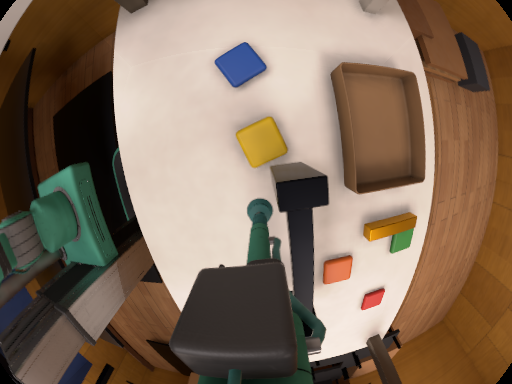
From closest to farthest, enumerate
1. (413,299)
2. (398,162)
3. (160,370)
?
1. (398,162)
2. (413,299)
3. (160,370)

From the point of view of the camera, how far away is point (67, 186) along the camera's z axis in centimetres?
31.0

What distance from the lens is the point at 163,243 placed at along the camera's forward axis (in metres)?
0.37

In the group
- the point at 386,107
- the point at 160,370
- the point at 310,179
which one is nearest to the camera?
the point at 310,179

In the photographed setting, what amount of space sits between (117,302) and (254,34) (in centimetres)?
73.1

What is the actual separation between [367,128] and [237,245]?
0.34 meters

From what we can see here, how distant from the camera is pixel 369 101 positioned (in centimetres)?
27.5

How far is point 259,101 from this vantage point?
0.948ft

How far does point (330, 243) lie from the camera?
0.36 m

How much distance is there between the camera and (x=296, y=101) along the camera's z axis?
0.940 ft

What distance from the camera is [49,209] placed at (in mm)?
248

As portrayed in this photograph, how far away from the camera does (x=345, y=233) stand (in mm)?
349

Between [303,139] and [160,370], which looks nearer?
[303,139]

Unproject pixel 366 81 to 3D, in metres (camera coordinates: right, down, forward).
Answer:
(0.210, -0.210, 0.264)

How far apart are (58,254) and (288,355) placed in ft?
2.55

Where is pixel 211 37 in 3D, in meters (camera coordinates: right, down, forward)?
(-0.083, -0.288, 0.254)

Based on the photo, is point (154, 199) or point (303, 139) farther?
point (154, 199)

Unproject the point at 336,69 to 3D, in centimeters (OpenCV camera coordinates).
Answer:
(13.1, -20.0, 23.6)

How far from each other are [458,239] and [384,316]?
6.841ft

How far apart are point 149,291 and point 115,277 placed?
137.1 cm

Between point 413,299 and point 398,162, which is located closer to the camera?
point 398,162

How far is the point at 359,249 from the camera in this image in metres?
0.36

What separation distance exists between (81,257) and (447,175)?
7.771 ft
